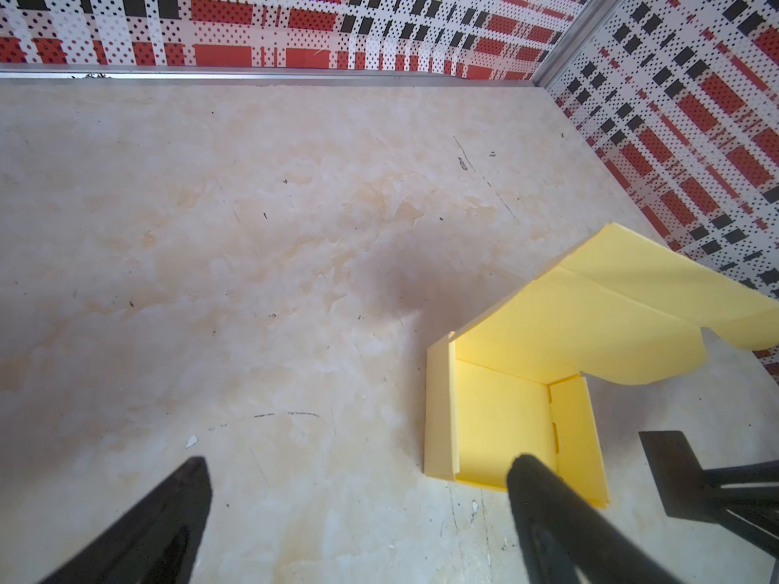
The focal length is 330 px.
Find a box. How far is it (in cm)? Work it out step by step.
Position in the image: (612, 315)
Opposite edges: (459, 481), (693, 261)
Size in pixels = sqrt((693 - 459)^2 + (481 - 261)^2) = 321 px
Real size: about 21.5 cm
Distance from the camera = focal length * real size / size in pixels = 330 * 21.5 / 321 = 22.1 cm
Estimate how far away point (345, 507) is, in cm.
23.5
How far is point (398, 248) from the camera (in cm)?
35.6
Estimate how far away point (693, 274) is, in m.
0.193
